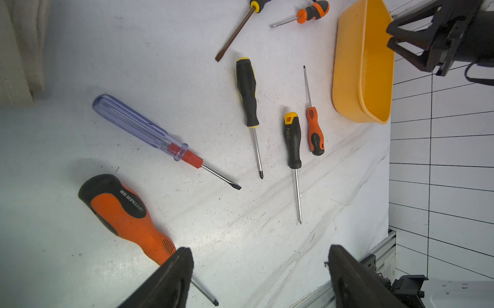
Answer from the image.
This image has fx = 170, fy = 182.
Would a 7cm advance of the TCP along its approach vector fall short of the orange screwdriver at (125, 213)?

No

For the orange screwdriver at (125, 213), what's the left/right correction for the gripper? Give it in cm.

10.7cm left, roughly.

